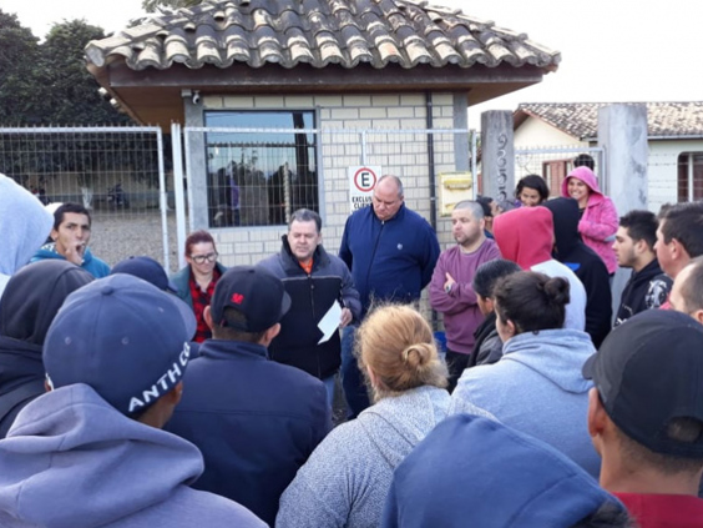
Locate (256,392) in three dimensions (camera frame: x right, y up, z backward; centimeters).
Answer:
(-35, -47, -276)

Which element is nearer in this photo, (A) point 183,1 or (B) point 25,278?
(B) point 25,278

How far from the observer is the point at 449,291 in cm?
578

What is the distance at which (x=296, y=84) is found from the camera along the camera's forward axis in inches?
326

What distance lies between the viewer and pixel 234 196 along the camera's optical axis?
8.59 meters

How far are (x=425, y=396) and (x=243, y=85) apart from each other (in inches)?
244

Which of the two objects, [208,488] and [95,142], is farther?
[95,142]

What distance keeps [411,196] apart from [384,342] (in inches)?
251

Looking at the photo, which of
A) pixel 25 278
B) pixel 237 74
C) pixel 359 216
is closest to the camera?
pixel 25 278

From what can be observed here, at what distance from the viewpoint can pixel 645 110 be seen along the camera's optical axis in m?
8.70

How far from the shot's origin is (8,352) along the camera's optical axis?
7.61 ft

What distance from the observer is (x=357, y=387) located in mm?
6114

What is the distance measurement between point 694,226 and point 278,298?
86.7 inches

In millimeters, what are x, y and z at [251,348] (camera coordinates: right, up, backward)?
(-385, -326, -2889)

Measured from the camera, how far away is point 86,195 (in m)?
7.55

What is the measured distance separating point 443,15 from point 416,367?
8124 millimetres

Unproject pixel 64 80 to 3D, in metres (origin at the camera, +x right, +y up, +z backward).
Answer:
(-14.51, 9.26, -38.19)

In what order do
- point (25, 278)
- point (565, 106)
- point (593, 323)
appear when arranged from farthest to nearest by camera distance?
1. point (565, 106)
2. point (593, 323)
3. point (25, 278)

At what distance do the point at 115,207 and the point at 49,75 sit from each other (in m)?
34.0

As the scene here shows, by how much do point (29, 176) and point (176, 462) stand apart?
668 cm

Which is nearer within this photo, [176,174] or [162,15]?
[176,174]

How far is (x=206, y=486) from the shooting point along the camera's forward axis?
272 centimetres

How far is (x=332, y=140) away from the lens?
342 inches
